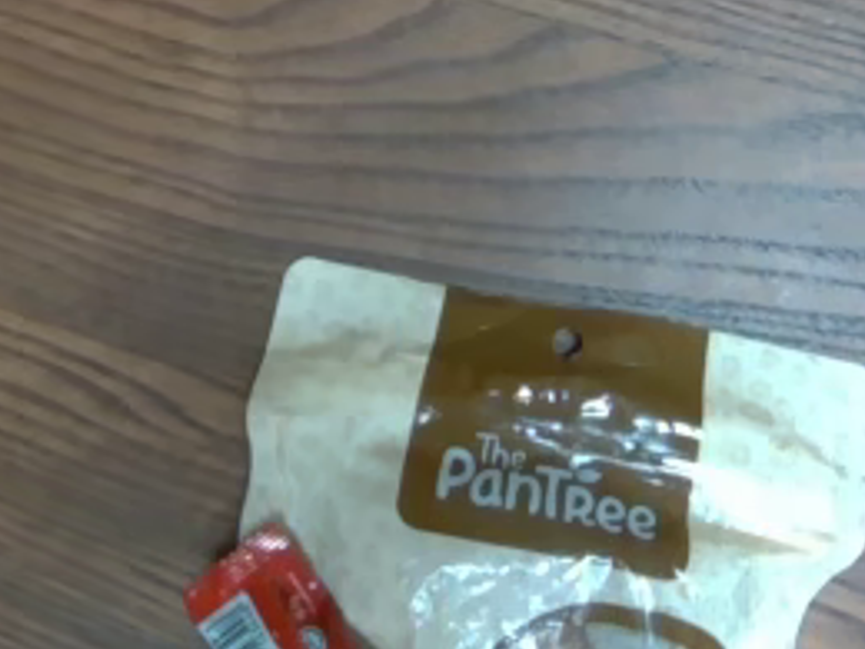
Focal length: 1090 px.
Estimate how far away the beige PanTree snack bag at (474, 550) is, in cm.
28.0
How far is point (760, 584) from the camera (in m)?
0.264
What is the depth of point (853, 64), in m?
0.285
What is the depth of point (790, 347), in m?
0.281
